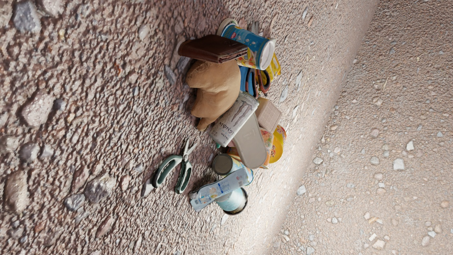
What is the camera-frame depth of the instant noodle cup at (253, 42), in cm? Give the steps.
Edge pixels: (217, 32), (271, 60)
Actual size across the view ≈ 14.4 cm
Size in the image = sqrt((271 - 217)^2 + (60 - 32)^2) = 61 px
Focal length ≈ 320 px
Distance from the camera = focal length * actual size / size in the image = 320 * 14.4 / 61 = 75.5 cm
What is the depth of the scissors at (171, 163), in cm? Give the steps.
Edge pixels: (196, 143), (154, 187)
Actual size across the view ≈ 15.1 cm
Size in the image = sqrt((196 - 154)^2 + (187 - 143)^2) = 61 px
Distance from the camera = focal length * actual size / size in the image = 320 * 15.1 / 61 = 79.2 cm
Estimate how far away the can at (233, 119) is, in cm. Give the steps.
Edge pixels: (252, 96), (216, 142)
Actual size across the view ≈ 15.2 cm
Size in the image = sqrt((252 - 216)^2 + (142 - 96)^2) = 58 px
Distance from the camera = focal length * actual size / size in the image = 320 * 15.2 / 58 = 83.9 cm
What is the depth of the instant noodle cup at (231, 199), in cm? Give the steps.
Edge pixels: (219, 206), (246, 192)
Actual size across the view ≈ 10.4 cm
Size in the image = sqrt((246 - 219)^2 + (206 - 192)^2) = 30 px
Distance from the camera = focal length * actual size / size in the image = 320 * 10.4 / 30 = 110.9 cm
